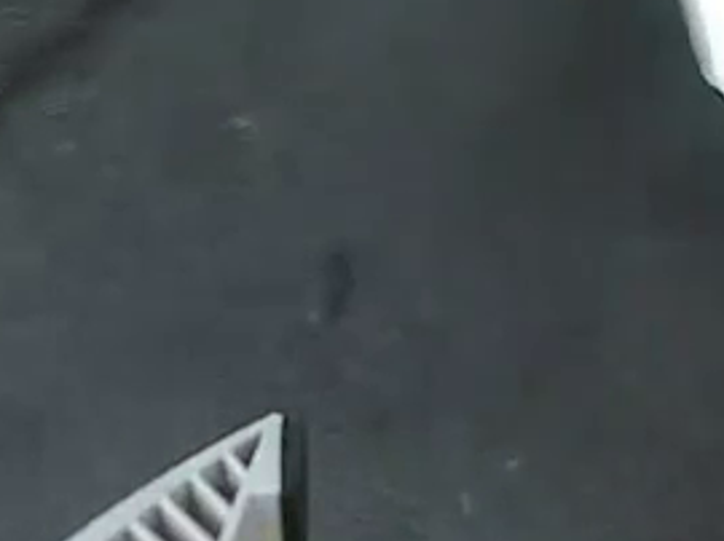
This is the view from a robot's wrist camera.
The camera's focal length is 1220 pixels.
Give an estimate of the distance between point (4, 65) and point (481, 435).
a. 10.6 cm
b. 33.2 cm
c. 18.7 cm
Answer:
a. 10.6 cm
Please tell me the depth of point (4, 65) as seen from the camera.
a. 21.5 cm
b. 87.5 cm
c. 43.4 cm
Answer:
a. 21.5 cm
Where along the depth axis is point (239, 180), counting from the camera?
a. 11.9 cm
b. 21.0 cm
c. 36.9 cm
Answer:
b. 21.0 cm
